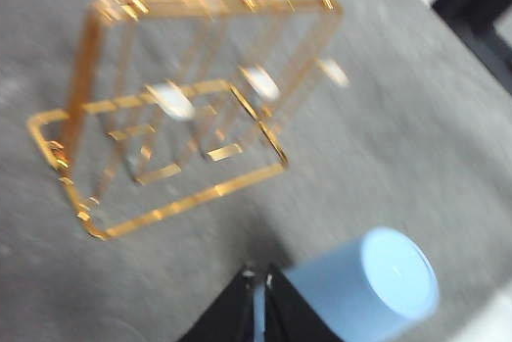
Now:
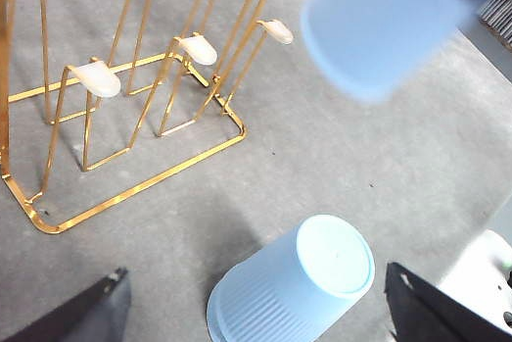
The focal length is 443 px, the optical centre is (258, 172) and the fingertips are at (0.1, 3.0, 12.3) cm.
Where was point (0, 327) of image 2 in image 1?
[44, 321]
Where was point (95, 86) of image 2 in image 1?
[169, 107]
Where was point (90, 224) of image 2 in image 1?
[136, 234]
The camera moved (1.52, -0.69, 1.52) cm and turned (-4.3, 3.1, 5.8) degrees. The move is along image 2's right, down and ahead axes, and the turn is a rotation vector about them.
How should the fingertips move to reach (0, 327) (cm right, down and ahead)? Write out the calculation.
In image 1: (44, 321)
Lens distortion: small
Without the rotation = (44, 321) rotated by (4.3, -3.1, -5.8) degrees = (34, 310)
Shift in x = 34 - 0 = 34 px
Pixels from centre = 34 - 258 = -224 px
Depth = (focal length * move right - pixels from centre * move ahead) / shift = (443 * 1.52 - (-224) * 1.52) / 34 = (673.36 - (-340.48)) / 34 = 1013.84 / 34 = 29.8 cm
Right of the camera = (x - centre x) * depth / focal length = (0 - 258) * 29.8 / 443 = -17.4 cm
Down from the camera = (y - centre y) * depth / focal length = (327 - 172) * 29.8 / 443 = 10.4 cm
Offset = (right, down, depth) - fingertips = (-17.4, 10.4, 29.8) - (0.1, 3.0, 12.3) = (-17.5, 7.4, 17.5) cm
Between the fingers? no
